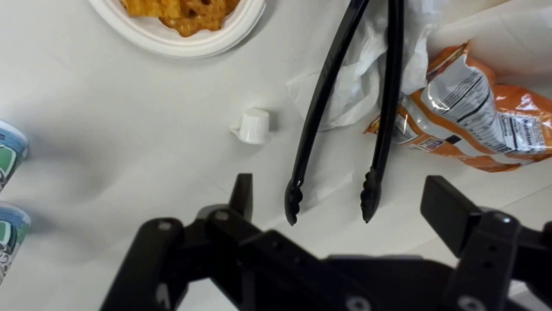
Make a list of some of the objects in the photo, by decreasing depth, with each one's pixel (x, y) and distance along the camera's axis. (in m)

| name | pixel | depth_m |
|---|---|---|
| black tongs | [370, 195] | 0.375 |
| white plastic cap | [254, 129] | 0.317 |
| orange snack bag | [462, 113] | 0.280 |
| white paper bowl | [149, 33] | 0.272 |
| crumpled white napkin | [356, 92] | 0.272 |

